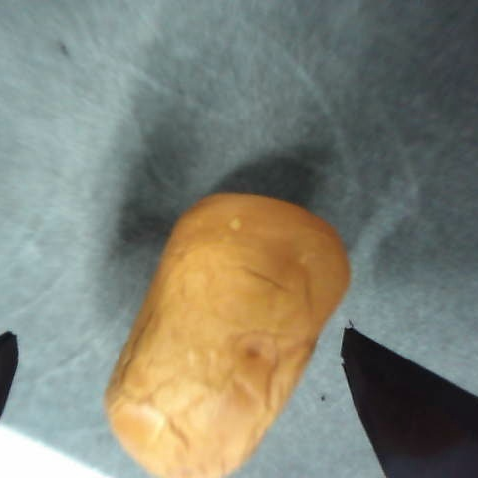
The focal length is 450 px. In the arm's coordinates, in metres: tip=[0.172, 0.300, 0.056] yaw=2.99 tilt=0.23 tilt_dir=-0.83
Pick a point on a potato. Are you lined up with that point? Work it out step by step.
Potato: pixel (230, 338)
Where the gripper would land: (182, 345)
Offset right in the picture: about 0.014 m
Offset up in the picture: about 0.008 m
Picture right, in the arm's axes = (cos(yaw), sin(yaw)) = (cos(2.99), sin(2.99)) = (-0.989, 0.151)
Picture up, in the arm's axes = (-sin(yaw), cos(yaw)) = (-0.151, -0.989)
Move = offset right * picture right + offset up * picture up = 0.014 * (-0.989, 0.151) + 0.008 * (-0.151, -0.989) = (-0.015, -0.006) m
Target = tip + move = (0.172, 0.300) + (-0.015, -0.006) = (0.157, 0.294) m
Length of the move = sqrt((-0.015)^2 + (-0.006)^2) = 0.016 m
Lined up (within 0.02 m)? 0.016 < 0.02, so yes
